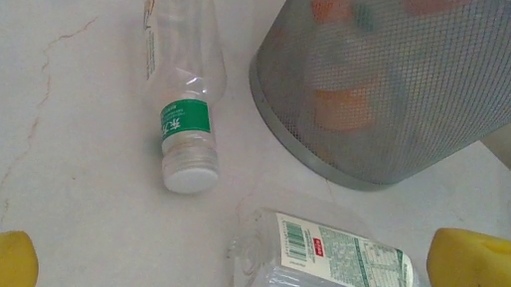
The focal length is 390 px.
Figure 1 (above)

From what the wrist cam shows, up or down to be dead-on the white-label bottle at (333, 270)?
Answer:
Head down to aim at the white-label bottle at (333, 270).
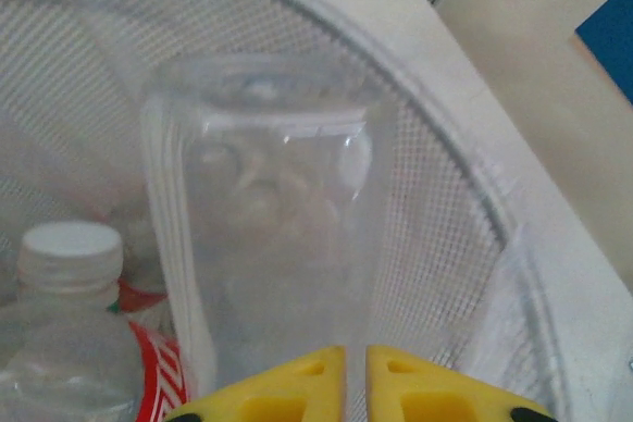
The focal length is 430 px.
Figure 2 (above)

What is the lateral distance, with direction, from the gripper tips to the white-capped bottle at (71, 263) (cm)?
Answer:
Approximately 11.5 centimetres to the left.
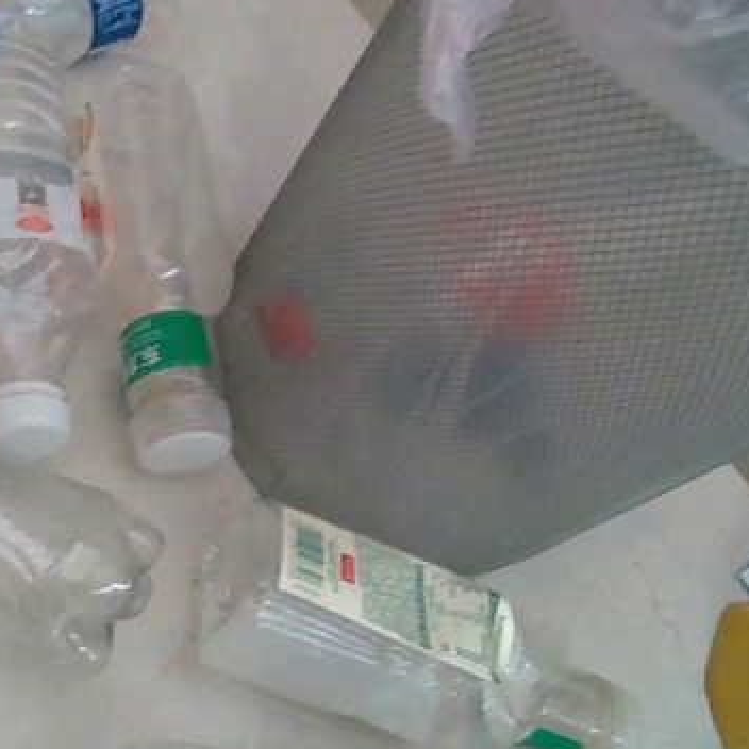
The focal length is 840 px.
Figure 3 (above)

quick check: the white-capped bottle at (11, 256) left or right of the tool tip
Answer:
I'd say left.
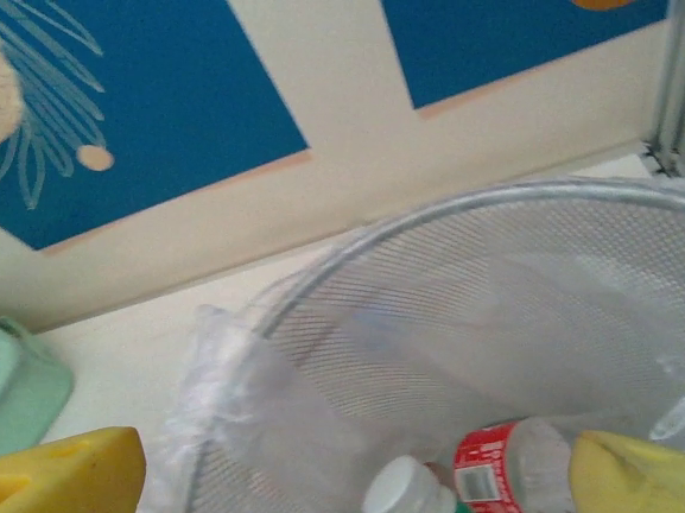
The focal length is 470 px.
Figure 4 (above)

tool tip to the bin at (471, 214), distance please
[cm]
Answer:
Around 14.9 centimetres to the bin at (471, 214).
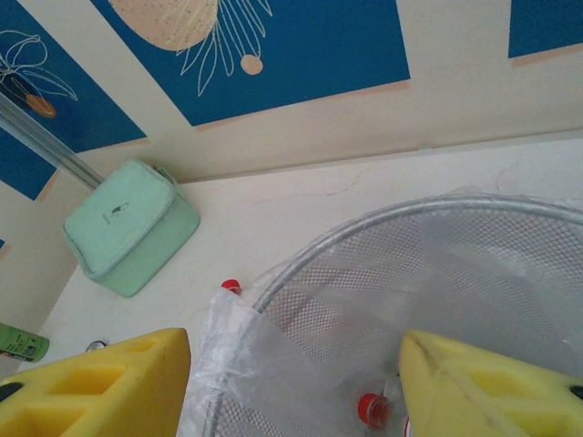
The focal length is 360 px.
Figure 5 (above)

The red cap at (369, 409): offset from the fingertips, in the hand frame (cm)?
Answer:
It needs 7.7 centimetres to the right, 25.8 centimetres down and 16.3 centimetres forward.
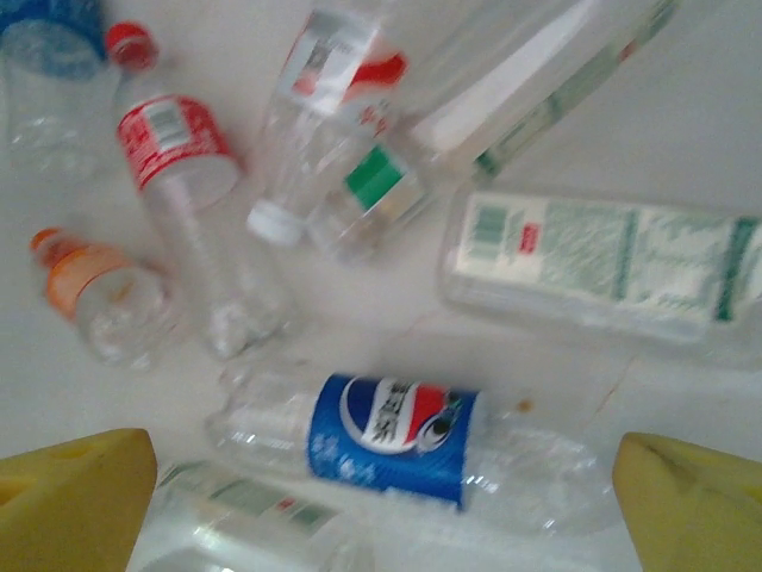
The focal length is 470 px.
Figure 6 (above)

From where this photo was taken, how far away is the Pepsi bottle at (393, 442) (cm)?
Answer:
Its depth is about 21.2 centimetres.
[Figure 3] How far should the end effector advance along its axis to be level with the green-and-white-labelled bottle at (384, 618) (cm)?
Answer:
Around 16.3 centimetres forward.
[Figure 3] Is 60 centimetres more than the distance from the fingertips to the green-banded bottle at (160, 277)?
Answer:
yes
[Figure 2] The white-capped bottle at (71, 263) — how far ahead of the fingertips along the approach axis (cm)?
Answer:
Estimated 7.5 centimetres.
